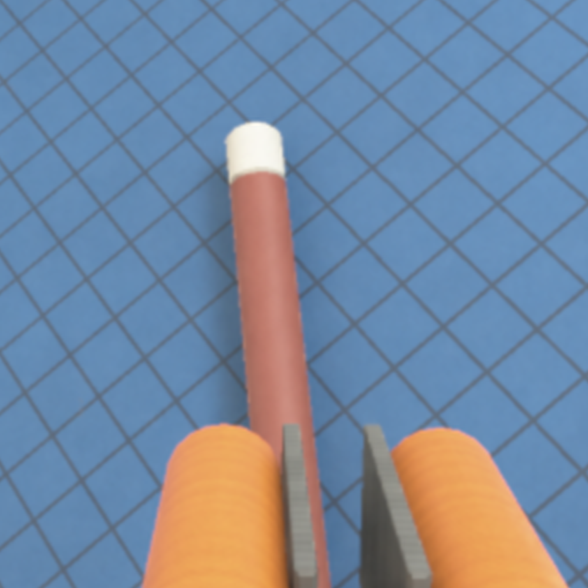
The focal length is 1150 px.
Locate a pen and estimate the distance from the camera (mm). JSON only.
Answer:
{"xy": [278, 359], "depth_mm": 192}

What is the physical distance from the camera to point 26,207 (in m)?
0.23

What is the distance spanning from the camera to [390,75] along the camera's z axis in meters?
0.22

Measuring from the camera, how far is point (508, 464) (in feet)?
0.61

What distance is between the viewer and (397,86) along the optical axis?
0.22m

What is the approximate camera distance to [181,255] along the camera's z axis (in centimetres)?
21.7

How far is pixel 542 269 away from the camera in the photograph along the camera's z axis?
7.70 inches

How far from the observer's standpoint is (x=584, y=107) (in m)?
0.20
